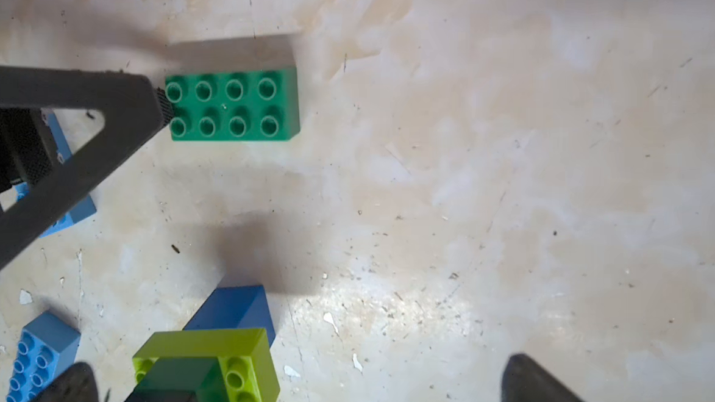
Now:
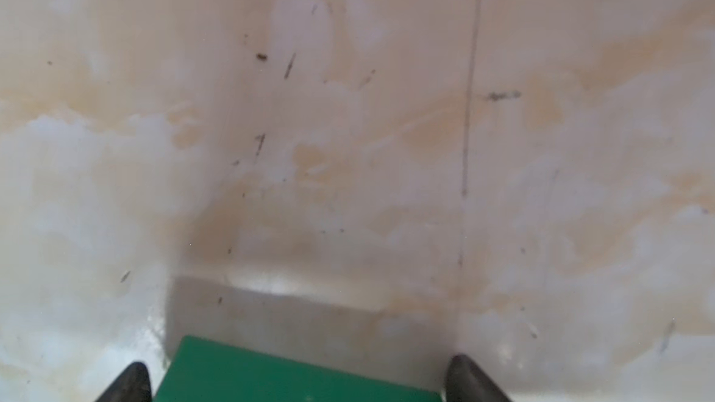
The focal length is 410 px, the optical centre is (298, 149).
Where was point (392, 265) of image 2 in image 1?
[233, 42]
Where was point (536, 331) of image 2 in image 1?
[297, 68]
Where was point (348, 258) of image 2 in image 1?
[216, 42]
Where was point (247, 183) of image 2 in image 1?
[173, 12]
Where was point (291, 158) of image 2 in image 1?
out of view
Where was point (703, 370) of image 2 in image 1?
[371, 79]
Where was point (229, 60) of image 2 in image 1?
out of view
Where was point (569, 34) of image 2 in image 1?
out of view
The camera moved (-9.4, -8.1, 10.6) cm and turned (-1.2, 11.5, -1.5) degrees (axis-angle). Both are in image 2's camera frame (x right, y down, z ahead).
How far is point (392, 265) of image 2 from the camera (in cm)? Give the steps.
Same point in image 1: (233, 42)
Lens distortion: small, but non-square pixels can throw off triangulation
Depth by eye ~ 9.3 cm
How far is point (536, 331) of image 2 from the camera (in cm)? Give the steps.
Same point in image 1: (297, 68)
Lens distortion: small, but non-square pixels can throw off triangulation
Depth by eye ~ 9.3 cm
